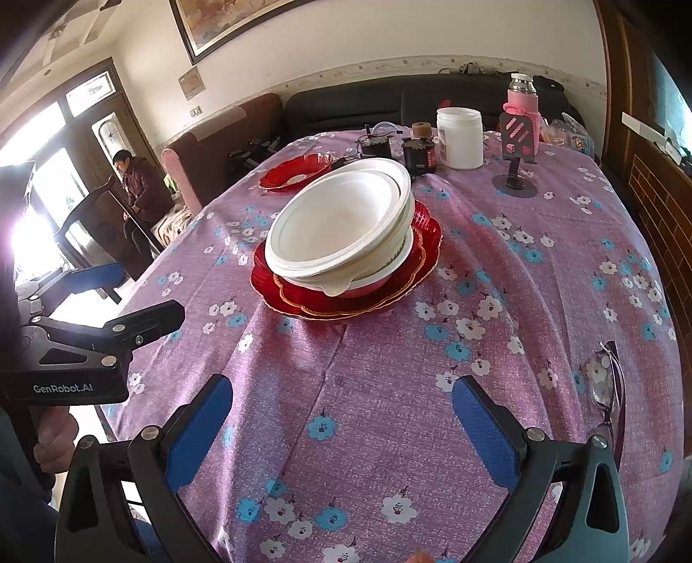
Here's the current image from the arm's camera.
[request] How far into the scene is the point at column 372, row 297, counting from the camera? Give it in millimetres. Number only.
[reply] 232
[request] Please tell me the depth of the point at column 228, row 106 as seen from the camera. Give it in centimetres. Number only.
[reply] 171.5
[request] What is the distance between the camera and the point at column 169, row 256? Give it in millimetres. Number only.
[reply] 443
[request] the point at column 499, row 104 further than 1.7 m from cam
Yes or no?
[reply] no
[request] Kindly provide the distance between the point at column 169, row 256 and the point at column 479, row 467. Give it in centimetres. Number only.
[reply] 57.1
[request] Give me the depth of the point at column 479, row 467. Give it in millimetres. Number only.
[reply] 144
